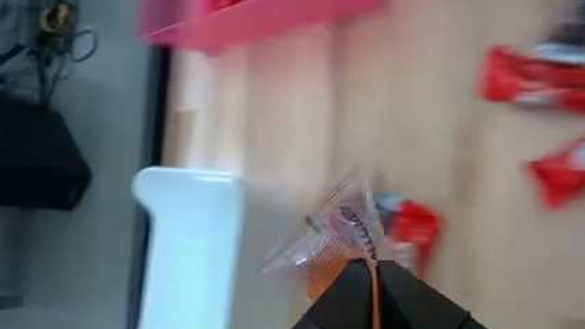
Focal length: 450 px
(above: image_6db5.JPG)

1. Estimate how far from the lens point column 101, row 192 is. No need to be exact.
Approximately 7 feet
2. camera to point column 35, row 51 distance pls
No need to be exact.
Approximately 10 feet
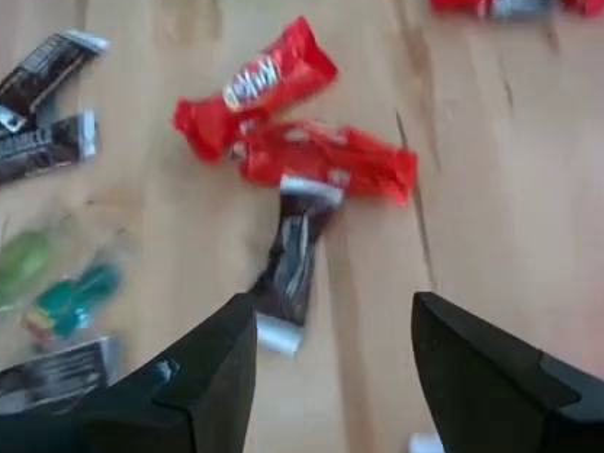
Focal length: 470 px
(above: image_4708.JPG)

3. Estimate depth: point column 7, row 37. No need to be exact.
Approximately 1 foot
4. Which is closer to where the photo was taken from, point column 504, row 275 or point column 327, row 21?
Point column 504, row 275
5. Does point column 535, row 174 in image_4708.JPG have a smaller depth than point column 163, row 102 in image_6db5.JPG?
Yes
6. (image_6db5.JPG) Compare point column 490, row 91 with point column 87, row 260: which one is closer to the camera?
Point column 490, row 91
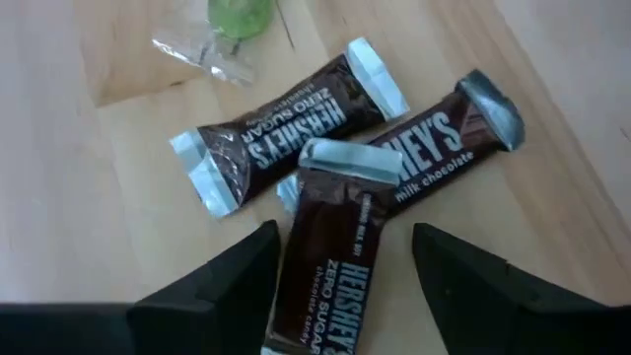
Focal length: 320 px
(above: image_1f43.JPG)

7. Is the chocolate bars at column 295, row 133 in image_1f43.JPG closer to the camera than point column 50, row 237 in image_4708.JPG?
Yes
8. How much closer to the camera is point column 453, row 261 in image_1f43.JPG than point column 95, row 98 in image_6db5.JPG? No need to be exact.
8 feet
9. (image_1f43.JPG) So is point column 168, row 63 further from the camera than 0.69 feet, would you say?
No
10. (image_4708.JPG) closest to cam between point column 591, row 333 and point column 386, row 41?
Point column 591, row 333
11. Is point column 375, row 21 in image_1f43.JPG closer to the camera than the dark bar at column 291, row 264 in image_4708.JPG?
Yes
